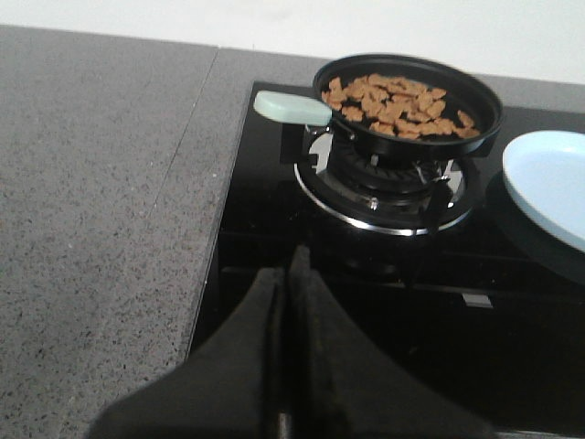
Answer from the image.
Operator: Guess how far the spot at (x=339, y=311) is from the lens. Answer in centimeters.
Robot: 9.7 centimetres
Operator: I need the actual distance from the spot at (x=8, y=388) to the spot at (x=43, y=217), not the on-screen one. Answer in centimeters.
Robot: 14.8 centimetres
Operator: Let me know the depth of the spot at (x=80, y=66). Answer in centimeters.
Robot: 57.6 centimetres
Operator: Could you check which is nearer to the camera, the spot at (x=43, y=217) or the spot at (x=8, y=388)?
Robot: The spot at (x=8, y=388)
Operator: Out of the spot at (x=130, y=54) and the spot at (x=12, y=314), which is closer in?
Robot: The spot at (x=12, y=314)
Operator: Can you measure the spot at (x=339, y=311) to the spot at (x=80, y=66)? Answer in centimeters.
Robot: 58.7 centimetres
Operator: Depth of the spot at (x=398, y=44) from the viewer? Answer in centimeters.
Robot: 64.5 centimetres
